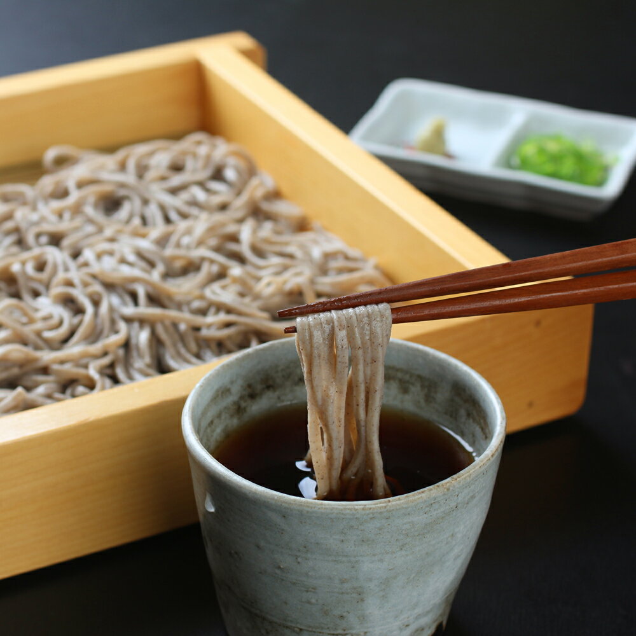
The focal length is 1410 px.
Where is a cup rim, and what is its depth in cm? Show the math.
Pixel: (341, 505)
Edges: (184, 439), (504, 437)
Apparent size = √((504 - 184)² + (439 - 437)²) = 320 px
True size ≈ 8.4 cm
Depth = focal length × true size / apparent size = 1410 × 8.4 / 320 = 37.0 cm
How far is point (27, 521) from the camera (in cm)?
43.5
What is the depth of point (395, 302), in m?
0.38
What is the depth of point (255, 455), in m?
0.41
